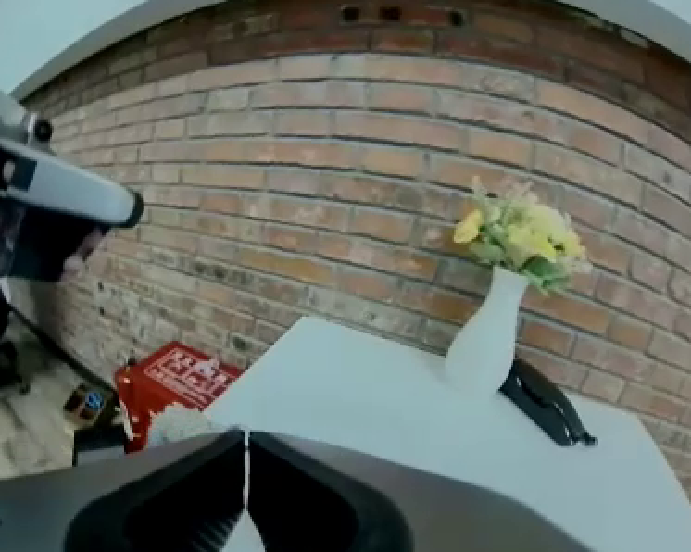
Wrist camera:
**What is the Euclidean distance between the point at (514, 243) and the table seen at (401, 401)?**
26.9 cm

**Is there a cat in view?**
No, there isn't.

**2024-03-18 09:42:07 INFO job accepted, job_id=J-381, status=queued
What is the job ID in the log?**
J-381

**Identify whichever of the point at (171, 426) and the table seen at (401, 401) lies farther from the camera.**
the table seen at (401, 401)

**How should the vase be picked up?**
Grip it gently around its narrow neck and keep it upright so it doesn't tip over.

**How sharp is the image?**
It is a bit soft and blurry, with wide-angle distortion that makes the wall look curved.

